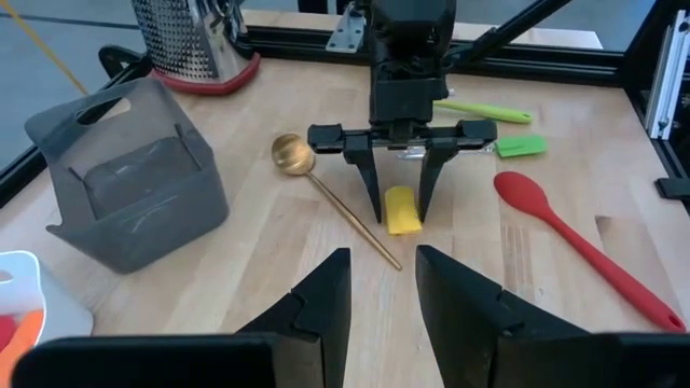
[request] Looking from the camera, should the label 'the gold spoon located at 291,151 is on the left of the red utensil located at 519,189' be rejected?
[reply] No.
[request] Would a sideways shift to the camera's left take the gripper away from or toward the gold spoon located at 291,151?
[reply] Toward.
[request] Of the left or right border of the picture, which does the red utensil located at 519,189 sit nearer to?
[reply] Right.
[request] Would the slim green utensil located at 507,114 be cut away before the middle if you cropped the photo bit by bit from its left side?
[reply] No.
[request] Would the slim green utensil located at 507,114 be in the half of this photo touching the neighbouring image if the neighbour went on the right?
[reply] Yes.
